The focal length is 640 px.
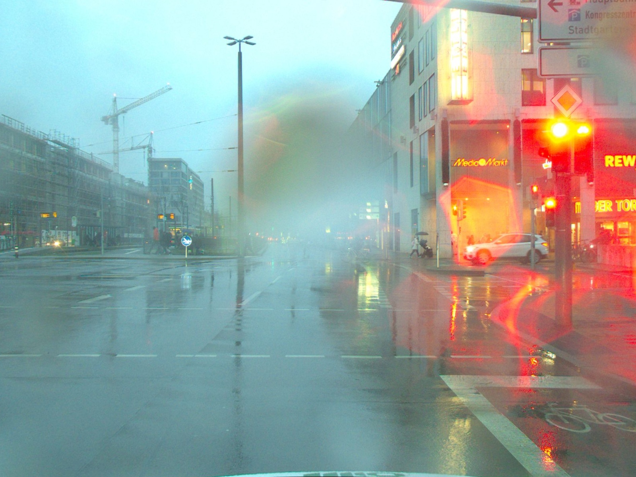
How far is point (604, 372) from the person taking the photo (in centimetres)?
716

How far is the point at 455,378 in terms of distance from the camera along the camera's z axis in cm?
694

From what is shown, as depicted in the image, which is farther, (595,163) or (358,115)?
(358,115)

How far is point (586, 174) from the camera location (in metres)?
45.3

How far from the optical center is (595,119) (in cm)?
4550

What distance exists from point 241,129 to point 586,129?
2447 cm

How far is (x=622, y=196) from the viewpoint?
50.7 meters

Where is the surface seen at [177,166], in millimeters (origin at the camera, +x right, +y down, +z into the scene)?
(-8521, -4152, 38887)

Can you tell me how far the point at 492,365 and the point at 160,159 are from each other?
33612 millimetres

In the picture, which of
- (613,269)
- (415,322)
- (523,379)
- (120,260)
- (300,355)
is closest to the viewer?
(523,379)

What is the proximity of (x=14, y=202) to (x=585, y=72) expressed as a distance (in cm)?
5682

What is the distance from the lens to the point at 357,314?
56848mm

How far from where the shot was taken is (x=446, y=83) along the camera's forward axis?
1105 cm

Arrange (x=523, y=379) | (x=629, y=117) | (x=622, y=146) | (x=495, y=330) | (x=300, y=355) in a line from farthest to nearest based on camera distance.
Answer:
1. (x=622, y=146)
2. (x=629, y=117)
3. (x=495, y=330)
4. (x=300, y=355)
5. (x=523, y=379)

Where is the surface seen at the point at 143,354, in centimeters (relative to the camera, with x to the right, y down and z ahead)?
(-218, 138, 804)

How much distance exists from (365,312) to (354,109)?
1706 cm

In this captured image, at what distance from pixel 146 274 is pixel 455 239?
22.7 m

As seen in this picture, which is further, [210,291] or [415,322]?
[415,322]

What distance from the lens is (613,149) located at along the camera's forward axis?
4853 centimetres

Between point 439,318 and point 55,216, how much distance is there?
40009 millimetres

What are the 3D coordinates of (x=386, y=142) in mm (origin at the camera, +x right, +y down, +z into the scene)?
(6072, -8012, 56369)

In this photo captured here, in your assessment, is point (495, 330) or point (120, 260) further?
point (120, 260)

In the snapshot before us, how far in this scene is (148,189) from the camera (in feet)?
127
